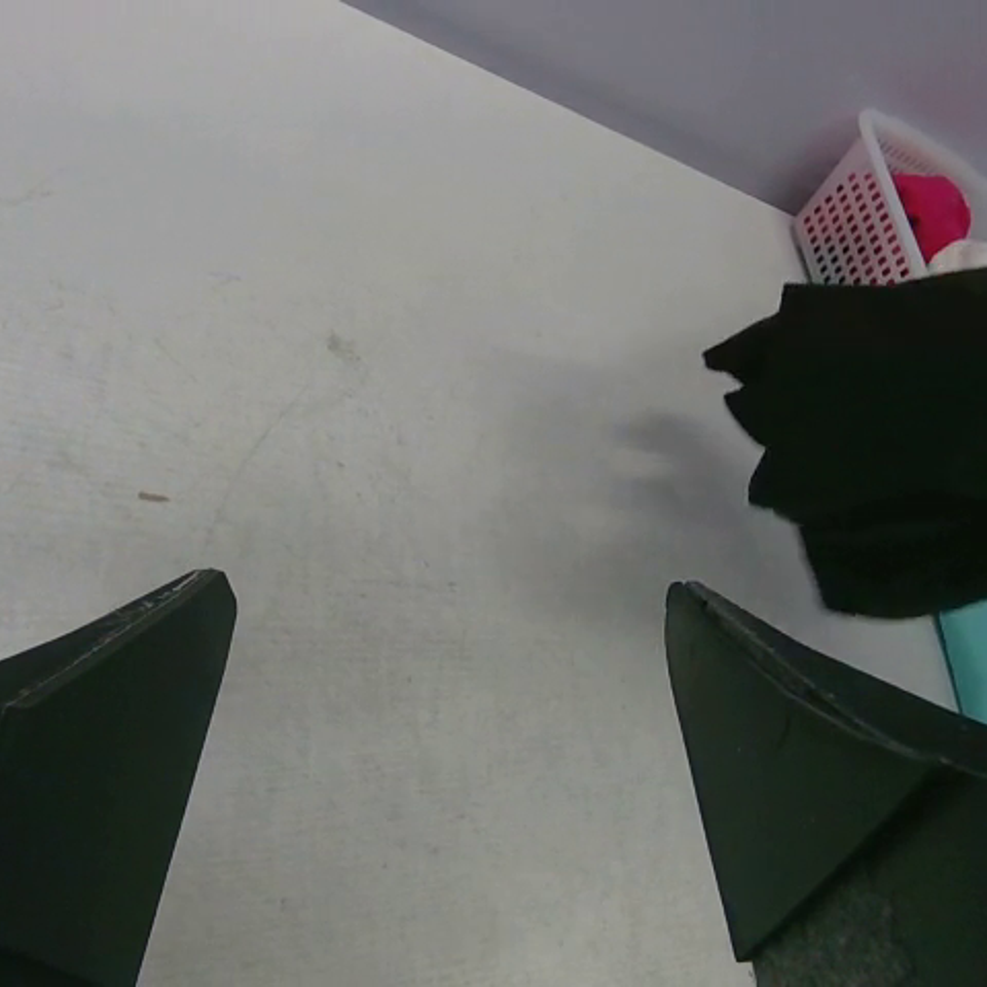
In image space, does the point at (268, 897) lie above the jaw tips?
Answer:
No.
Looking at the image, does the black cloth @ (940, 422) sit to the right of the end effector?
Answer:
Yes
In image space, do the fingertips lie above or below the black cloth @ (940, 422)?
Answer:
In the image, the fingertips are below the black cloth @ (940, 422).
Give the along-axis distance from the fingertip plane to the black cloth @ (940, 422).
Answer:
Close to 10.7 cm.
